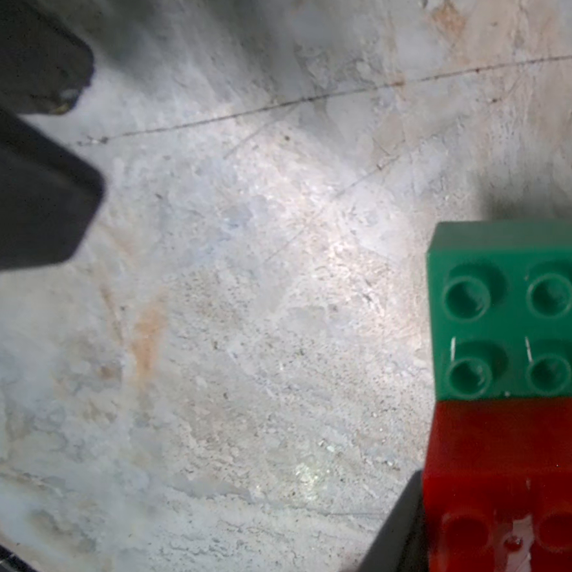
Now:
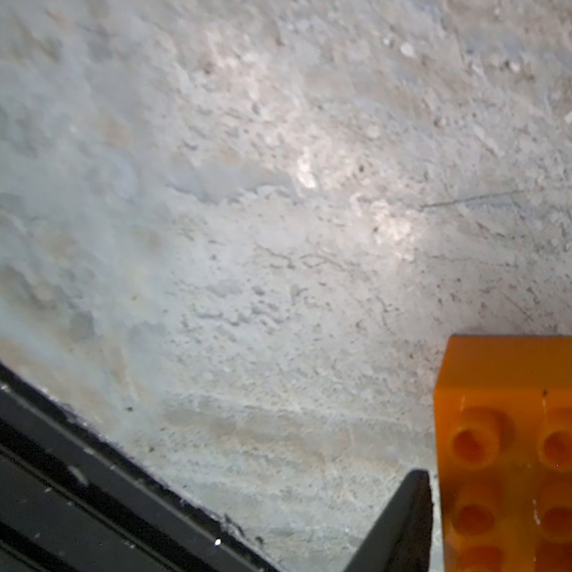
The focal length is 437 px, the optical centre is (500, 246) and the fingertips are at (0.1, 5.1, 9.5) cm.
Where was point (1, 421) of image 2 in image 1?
out of view
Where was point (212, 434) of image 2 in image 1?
out of view
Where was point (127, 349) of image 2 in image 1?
[116, 560]
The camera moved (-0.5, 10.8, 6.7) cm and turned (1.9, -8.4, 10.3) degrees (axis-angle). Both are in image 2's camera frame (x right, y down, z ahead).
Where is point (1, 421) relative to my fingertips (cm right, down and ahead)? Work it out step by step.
In image 1: out of view, so can't triangulate
Estimated depth ≈ 10.6 cm
Right of the camera ≈ -12.2 cm
Down from the camera ≈ 4.0 cm
Offset = (right, down, depth) − fingertips = (-12.2, 4.0, 10.6) − (0.1, 5.1, 9.5) = (-12.3, -1.1, 1.1) cm
Is that point where the fingertips would close? no
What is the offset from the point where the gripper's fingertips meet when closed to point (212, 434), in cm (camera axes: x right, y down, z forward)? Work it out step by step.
In image 1: out of view, so can't triangulate
Estimated depth ≈ 10.7 cm
Right of the camera ≈ -7.1 cm
Down from the camera ≈ 4.3 cm
Offset = (right, down, depth) − fingertips = (-7.1, 4.3, 10.7) − (0.1, 5.1, 9.5) = (-7.2, -0.8, 1.2) cm
Is that point where the fingertips would close? no
